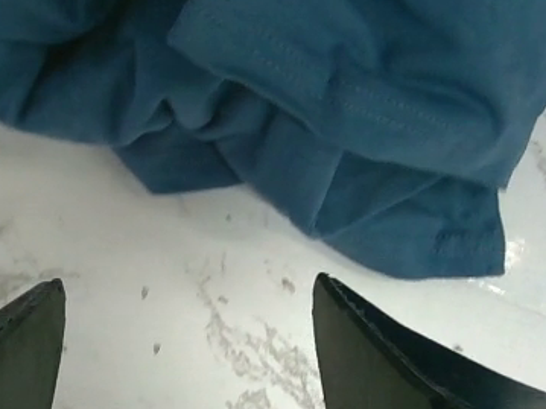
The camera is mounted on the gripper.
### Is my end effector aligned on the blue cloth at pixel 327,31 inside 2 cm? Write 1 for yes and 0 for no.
0

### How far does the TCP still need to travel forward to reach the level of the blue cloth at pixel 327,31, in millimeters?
Approximately 66 mm.

